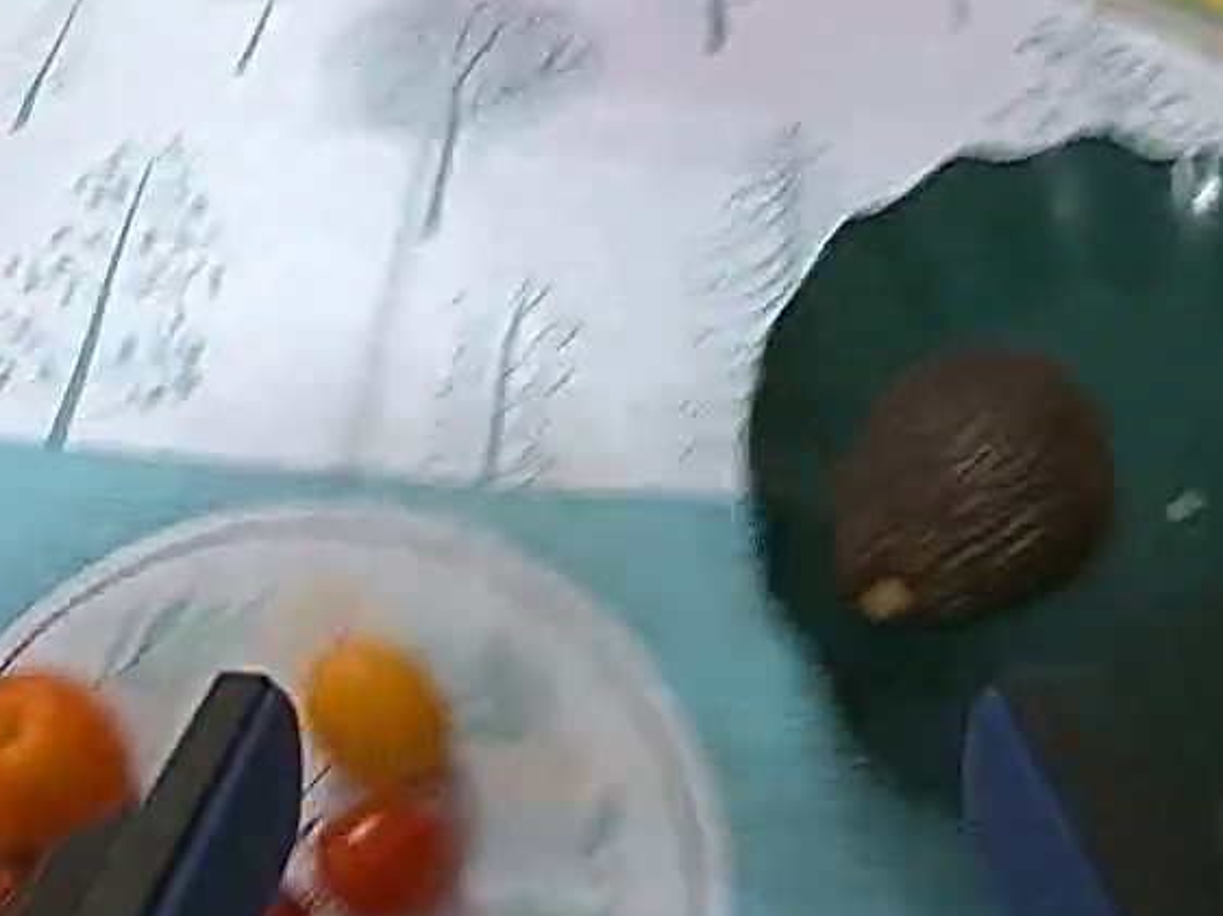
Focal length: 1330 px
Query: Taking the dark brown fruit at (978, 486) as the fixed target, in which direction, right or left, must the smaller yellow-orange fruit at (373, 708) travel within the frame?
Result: right
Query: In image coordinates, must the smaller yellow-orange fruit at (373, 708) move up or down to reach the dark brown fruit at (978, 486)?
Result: up
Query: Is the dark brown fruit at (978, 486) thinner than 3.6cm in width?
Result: no
